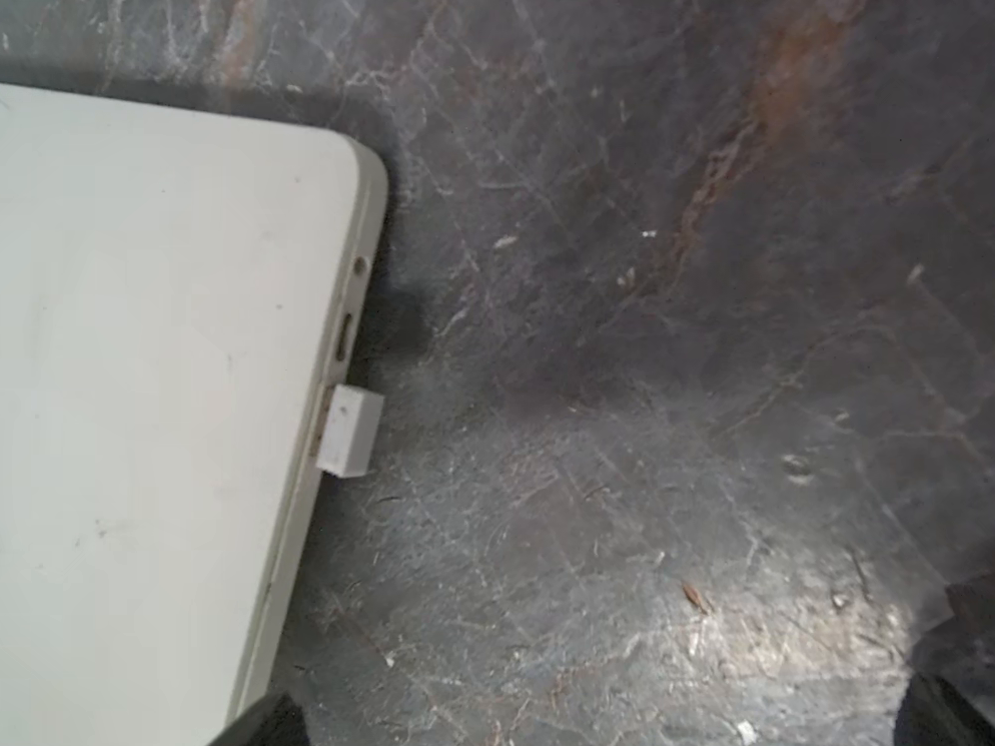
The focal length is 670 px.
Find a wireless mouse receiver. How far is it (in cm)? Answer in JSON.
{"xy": [355, 431], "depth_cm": 13.2}
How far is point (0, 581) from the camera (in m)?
0.15
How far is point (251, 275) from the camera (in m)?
0.13
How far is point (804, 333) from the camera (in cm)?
10.0
